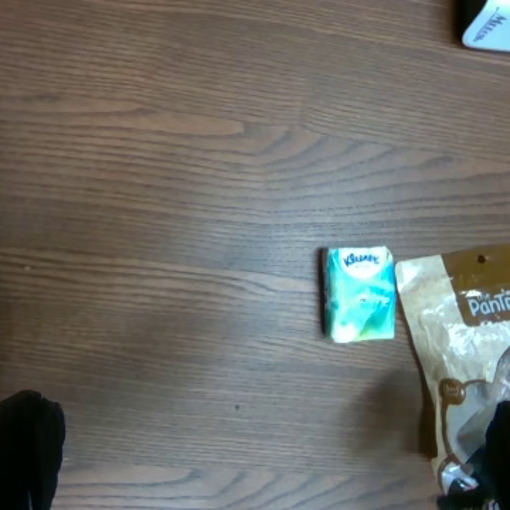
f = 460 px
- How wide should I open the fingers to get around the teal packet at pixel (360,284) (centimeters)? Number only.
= 5.5
